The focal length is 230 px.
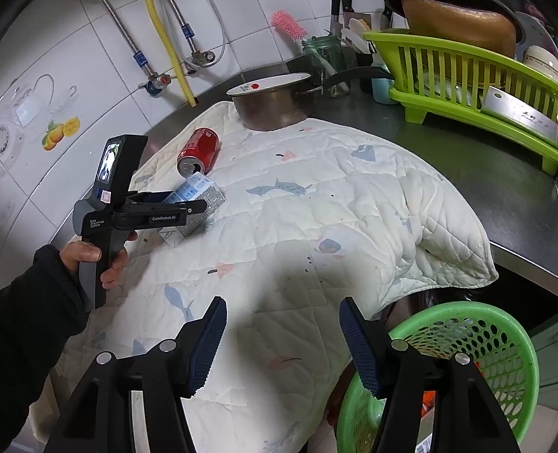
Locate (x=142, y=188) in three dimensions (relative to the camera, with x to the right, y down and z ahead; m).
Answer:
(-0.314, -0.093, 0.460)

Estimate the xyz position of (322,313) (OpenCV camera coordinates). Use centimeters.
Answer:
(3.9, 7.6, 19.0)

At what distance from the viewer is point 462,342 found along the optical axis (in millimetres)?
233

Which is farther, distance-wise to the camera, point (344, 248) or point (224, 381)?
point (344, 248)

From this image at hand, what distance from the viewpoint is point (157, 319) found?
239mm

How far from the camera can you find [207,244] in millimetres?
293

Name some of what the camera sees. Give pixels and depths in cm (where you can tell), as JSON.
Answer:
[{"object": "can", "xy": [199, 151], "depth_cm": 39.0}, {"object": "carton", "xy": [203, 194], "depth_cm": 31.0}, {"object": "green perforated basket", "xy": [507, 348]}]

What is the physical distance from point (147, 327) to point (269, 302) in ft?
0.547

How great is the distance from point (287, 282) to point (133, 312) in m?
0.224

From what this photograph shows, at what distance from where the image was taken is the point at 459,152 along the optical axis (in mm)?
272

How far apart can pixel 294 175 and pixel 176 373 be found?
0.296 meters

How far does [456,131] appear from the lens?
0.305 m

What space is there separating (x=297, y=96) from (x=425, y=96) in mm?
241

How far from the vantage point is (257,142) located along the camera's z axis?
0.434 meters

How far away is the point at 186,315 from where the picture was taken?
23.2 centimetres

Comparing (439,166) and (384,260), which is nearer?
(384,260)

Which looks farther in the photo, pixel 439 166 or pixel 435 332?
pixel 439 166

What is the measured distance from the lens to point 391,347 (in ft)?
0.228
